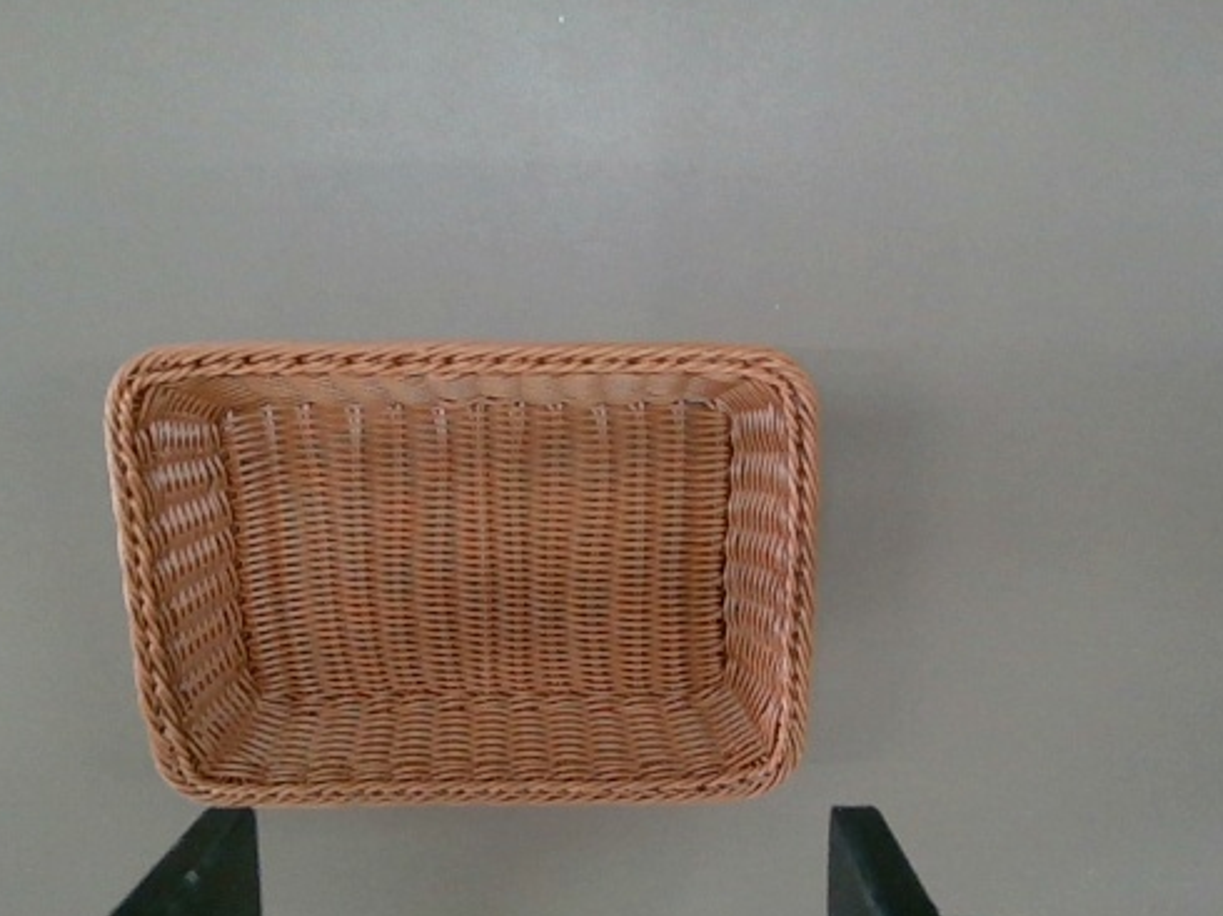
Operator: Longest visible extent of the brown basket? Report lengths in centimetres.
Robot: 34.3
